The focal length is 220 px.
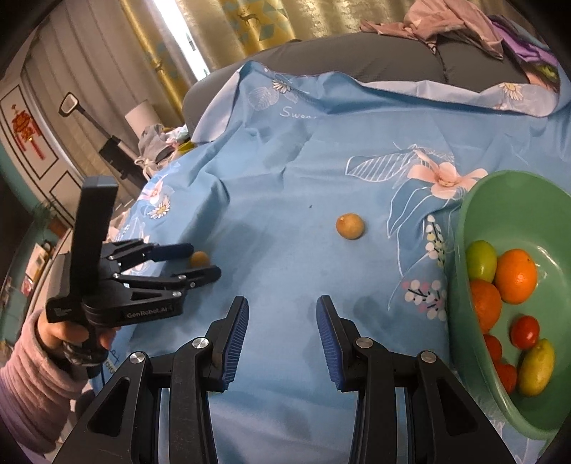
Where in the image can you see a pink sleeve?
[32, 374]

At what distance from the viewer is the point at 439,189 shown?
17.3 centimetres

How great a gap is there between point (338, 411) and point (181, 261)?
0.23 metres

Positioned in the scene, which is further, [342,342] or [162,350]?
[162,350]

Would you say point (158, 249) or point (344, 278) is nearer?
point (344, 278)

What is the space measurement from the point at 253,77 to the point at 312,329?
569mm

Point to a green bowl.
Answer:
(506, 199)

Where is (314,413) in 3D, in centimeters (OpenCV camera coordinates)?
(1.9, 10.8, 10.9)

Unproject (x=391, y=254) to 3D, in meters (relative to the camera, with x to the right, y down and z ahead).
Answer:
(0.098, 0.009, 0.186)

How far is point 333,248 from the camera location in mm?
215

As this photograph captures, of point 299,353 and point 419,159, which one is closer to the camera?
point 299,353

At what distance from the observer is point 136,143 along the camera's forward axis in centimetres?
114.3

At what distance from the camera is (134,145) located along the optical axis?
45.51 inches

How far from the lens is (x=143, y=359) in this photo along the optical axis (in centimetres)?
6.1

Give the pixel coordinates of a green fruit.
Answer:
(480, 260)

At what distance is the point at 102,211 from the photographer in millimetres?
107

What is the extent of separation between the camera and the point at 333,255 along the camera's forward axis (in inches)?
8.29

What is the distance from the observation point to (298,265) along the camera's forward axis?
21.7cm

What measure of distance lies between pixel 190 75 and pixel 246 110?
65.8 cm

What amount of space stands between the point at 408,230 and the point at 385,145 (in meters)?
0.18
